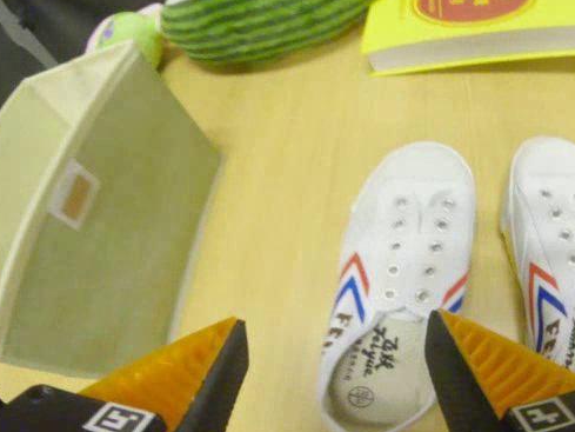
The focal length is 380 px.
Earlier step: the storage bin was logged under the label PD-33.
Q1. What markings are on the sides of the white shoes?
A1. They have red and blue angled stripes.

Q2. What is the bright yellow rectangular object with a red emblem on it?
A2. A thick book or box

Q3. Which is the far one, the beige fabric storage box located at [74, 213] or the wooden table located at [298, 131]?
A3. the wooden table

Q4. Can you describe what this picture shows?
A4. A gripper reaches over a light wooden surface holding a pair of white sneakers, a beige bin, a green striped object and a yellow book-like item.

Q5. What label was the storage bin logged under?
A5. PD-33

